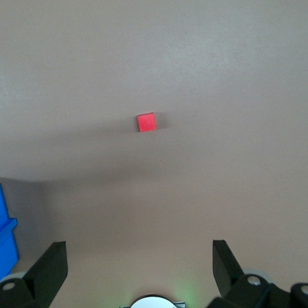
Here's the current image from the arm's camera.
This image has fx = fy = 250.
(1) how far do the fingers have to go forward to get to the red cube at pixel (146, 122)
A rough figure will do.
Solution: 0.39 metres
(2) Up or down, and how much, to bring the fingers in line with the red cube at pixel (146, 122) in the wrist camera picture? A rough figure will do.
Solution: 0.09 metres up
